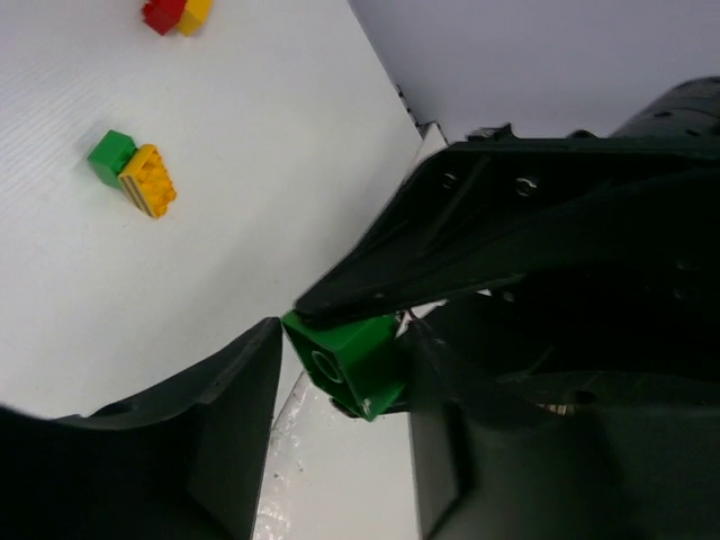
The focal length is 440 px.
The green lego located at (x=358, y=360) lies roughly 1.0 in from the fingertips.
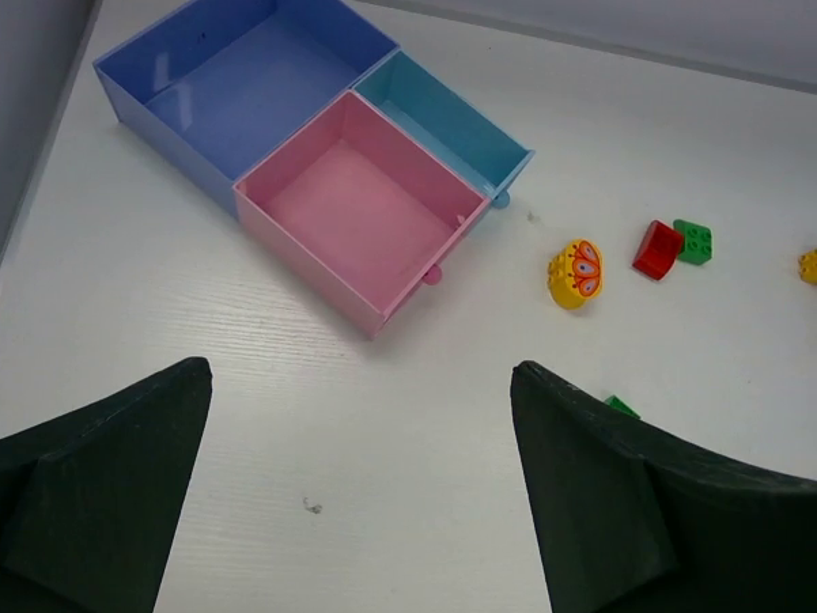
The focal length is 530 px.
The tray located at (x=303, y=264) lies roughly 12.4 in from the fingertips.
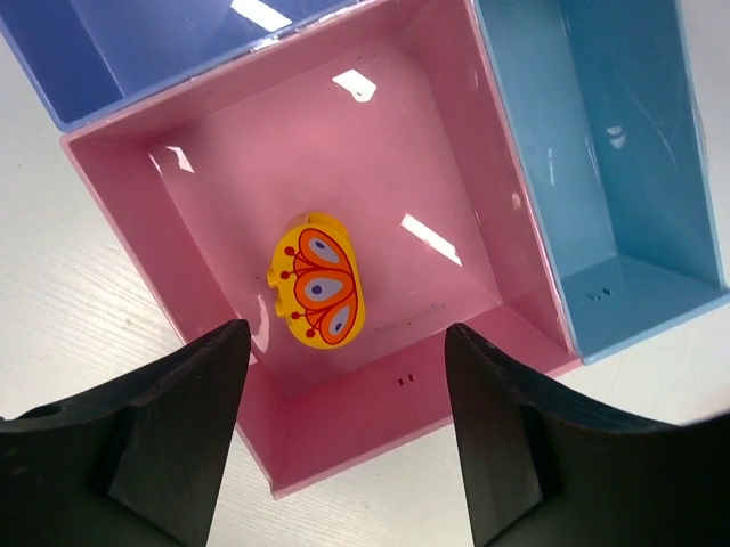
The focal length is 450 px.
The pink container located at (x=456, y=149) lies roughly 4.9 in from the fingertips.
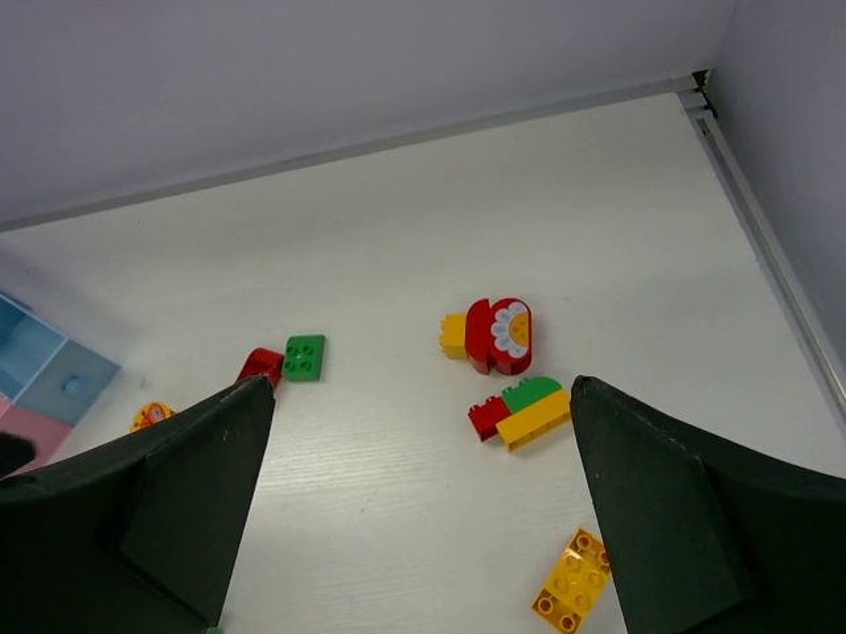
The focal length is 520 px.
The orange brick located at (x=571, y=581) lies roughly 10.7 in from the fingertips.
